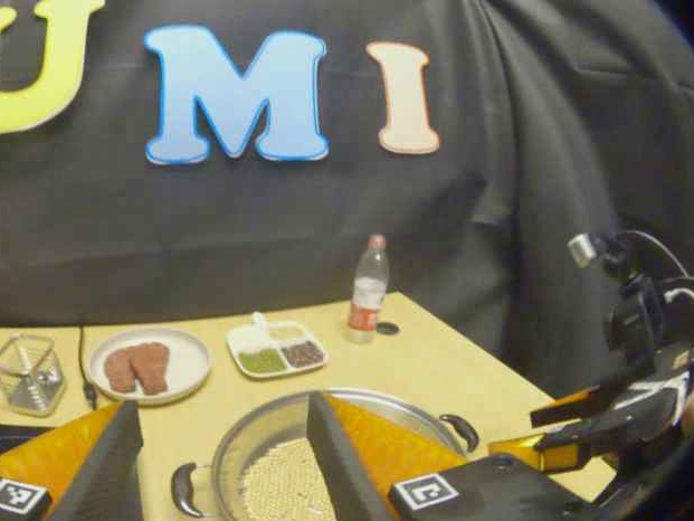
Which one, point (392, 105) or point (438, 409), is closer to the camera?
point (438, 409)

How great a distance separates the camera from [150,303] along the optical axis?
2.019 feet

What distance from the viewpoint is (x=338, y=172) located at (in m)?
0.703

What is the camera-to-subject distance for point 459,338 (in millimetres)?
720

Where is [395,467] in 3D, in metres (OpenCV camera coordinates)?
(0.021, 0.069, 0.092)

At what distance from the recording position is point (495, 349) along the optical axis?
1.131 metres

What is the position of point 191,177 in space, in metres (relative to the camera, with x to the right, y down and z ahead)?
(-0.262, -0.167, 0.560)

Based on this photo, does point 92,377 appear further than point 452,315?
No

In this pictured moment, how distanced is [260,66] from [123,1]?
297mm

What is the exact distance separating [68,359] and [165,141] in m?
0.474

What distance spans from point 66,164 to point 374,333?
2.186ft

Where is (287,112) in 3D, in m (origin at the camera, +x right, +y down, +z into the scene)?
(-0.092, -0.308, 0.604)

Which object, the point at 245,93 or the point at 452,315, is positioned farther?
the point at 452,315

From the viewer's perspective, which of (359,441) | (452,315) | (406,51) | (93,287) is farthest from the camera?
(452,315)

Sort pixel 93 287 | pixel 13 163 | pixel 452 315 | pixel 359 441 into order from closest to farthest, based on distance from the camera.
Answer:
pixel 359 441 → pixel 13 163 → pixel 93 287 → pixel 452 315

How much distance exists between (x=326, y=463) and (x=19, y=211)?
650 millimetres

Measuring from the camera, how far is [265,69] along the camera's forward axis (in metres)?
0.552

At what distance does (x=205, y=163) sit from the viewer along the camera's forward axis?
22.08 inches

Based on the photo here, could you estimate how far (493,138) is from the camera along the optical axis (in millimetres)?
945

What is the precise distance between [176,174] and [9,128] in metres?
0.334

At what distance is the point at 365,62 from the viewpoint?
667 millimetres

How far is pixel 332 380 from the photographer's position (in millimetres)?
547

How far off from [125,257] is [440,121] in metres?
0.802
